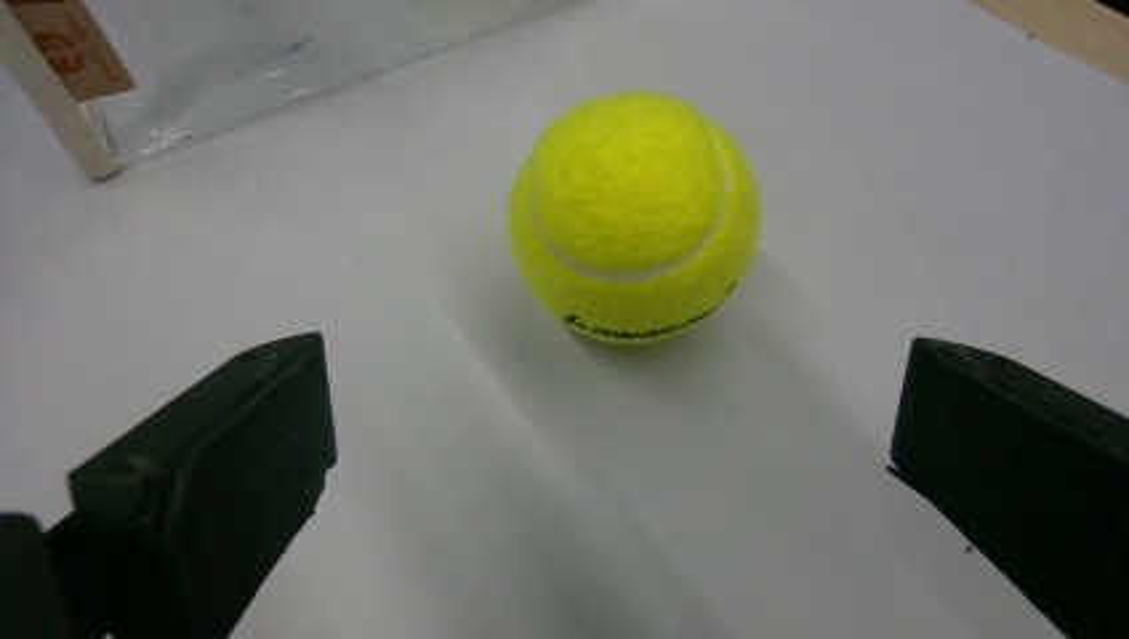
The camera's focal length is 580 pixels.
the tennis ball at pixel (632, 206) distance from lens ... 5.0 in.
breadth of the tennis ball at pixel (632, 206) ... 2.4 in.
